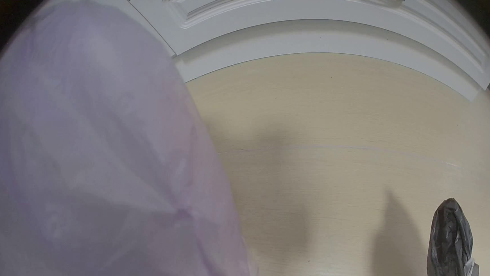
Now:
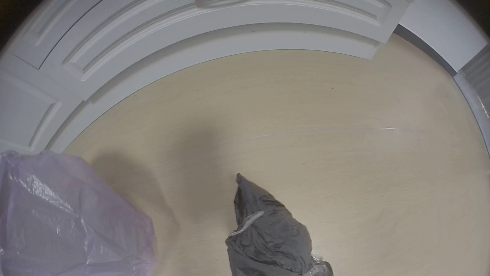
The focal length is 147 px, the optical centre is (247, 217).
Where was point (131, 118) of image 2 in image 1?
[237, 86]
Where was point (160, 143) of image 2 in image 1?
[284, 119]
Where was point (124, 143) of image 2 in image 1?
[224, 110]
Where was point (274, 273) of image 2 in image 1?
moved
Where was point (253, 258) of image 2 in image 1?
moved
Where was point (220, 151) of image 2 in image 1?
[373, 155]
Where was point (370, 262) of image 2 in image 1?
out of view
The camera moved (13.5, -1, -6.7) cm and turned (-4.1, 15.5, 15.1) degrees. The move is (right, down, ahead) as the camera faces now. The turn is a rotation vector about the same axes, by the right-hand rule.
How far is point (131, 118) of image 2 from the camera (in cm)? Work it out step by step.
In image 1: (237, 86)
Lens distortion: too large to triangulate
Depth ≈ 25.0 cm
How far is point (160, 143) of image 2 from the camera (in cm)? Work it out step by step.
In image 1: (284, 119)
Lens distortion: too large to triangulate
Depth ≈ 24.2 cm
